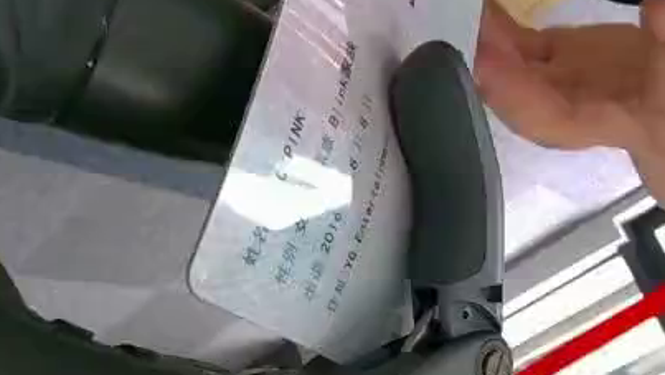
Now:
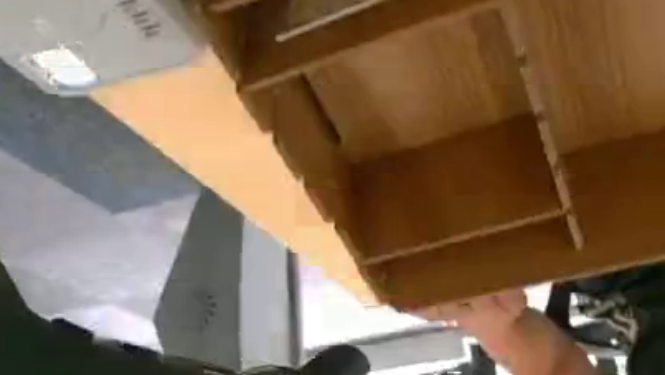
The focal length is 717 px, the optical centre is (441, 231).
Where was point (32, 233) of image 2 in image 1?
[165, 258]
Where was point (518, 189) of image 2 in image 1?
out of view
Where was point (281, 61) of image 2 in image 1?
out of view
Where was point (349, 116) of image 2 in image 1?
out of view
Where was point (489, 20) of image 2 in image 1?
out of view
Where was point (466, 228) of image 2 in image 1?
out of view
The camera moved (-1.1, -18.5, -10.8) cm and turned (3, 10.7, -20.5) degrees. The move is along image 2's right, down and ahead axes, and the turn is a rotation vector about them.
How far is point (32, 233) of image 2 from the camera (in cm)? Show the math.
Match in image 1: (165, 258)
Lens distortion: small
Without the rotation = (165, 258) rotated by (-3, -10.7, 20.5) degrees = (2, 166)
Shift in y = 166 - 233 = -67 px
Pixels from centre = 166 - 231 = -65 px
Depth = (focal length * move down - pixels from centre * move ahead) / shift = (717 * (-18.5) - (-65) * (-10.8)) / (-67) = (-13264.5 - 702) / (-67) = -13966.5 / (-67) = 208.5 cm
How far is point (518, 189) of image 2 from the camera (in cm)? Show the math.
Match in image 1: out of view, so can't triangulate
Depth ≈ 31.5 cm
